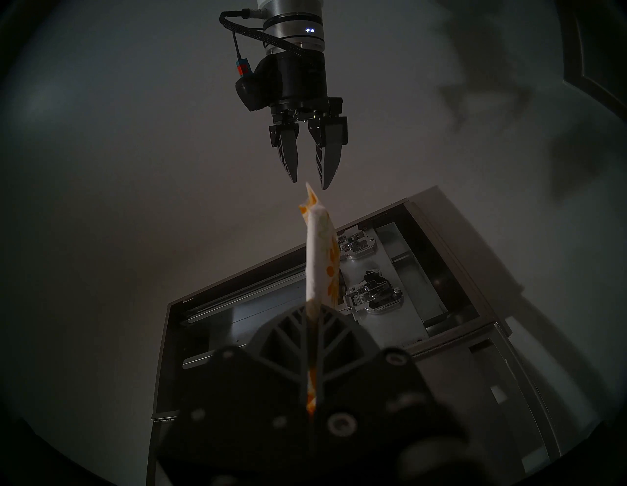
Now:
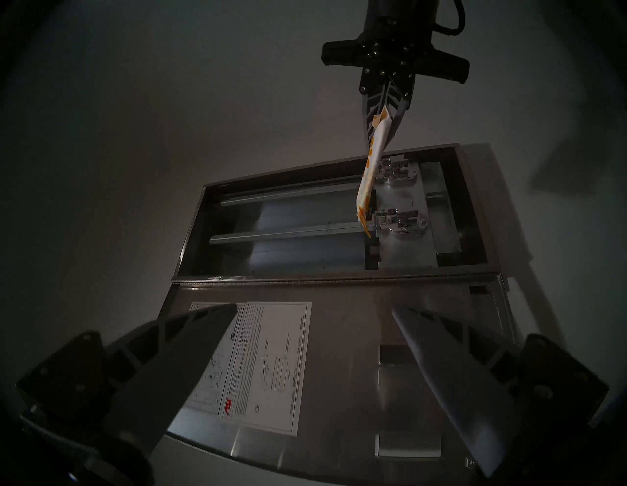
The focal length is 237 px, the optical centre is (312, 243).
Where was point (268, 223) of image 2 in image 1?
[242, 328]
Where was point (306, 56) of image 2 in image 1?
[242, 157]
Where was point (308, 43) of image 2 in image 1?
[241, 144]
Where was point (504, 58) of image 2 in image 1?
[426, 98]
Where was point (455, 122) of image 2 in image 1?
[397, 177]
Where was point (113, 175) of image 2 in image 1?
[83, 304]
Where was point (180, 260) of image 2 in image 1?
[156, 394]
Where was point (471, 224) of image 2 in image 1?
[447, 278]
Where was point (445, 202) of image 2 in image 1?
[413, 261]
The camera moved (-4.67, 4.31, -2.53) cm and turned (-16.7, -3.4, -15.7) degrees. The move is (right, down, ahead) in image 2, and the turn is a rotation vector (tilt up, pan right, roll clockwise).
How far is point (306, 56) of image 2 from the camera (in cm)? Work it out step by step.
Match in image 1: (242, 157)
Lens distortion: too large to triangulate
Depth by eye ~ 59.1 cm
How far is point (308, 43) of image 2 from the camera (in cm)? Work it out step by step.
Match in image 1: (241, 144)
Lens distortion: too large to triangulate
Depth by eye ~ 56.1 cm
